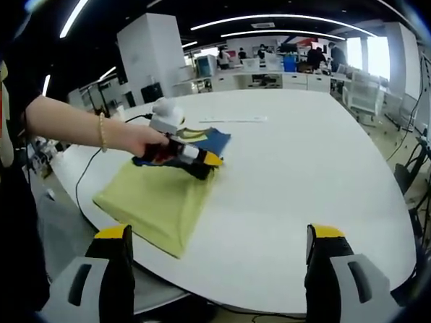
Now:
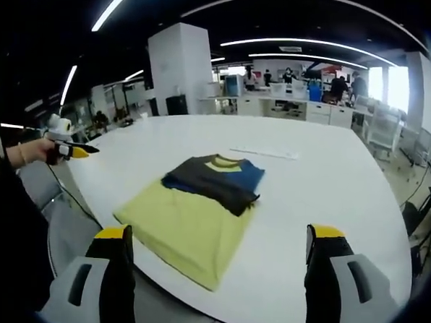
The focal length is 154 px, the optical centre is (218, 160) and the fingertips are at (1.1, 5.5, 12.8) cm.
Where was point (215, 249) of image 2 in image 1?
[180, 215]
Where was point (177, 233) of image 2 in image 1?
[145, 205]
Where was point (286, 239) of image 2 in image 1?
[254, 199]
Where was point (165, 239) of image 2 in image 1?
[135, 212]
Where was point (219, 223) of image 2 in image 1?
[184, 189]
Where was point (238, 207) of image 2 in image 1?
[202, 172]
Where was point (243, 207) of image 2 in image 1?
[207, 170]
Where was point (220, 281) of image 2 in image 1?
[185, 247]
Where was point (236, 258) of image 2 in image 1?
[201, 222]
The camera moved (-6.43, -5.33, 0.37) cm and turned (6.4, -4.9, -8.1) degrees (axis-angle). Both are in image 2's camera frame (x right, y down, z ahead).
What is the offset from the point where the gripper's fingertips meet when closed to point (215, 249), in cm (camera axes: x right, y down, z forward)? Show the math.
In image 1: (180, 215)
Lens distortion: too large to triangulate
Depth: about 27.9 cm
Right of the camera: about -0.6 cm
Down from the camera: about 18.6 cm
Offset = (right, down, depth) - fingertips = (-0.6, 18.6, 27.9) - (1.1, 5.5, 12.8) = (-1.7, 13.1, 15.1) cm
Would the fingertips close on that exact spot? no
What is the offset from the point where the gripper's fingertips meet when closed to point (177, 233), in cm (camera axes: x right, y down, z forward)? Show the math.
In image 1: (145, 205)
Lens distortion: too large to triangulate
Depth: about 32.0 cm
Right of the camera: about -9.6 cm
Down from the camera: about 17.3 cm
Offset = (right, down, depth) - fingertips = (-9.6, 17.3, 32.0) - (1.1, 5.5, 12.8) = (-10.7, 11.8, 19.2) cm
Would the fingertips close on that exact spot? no
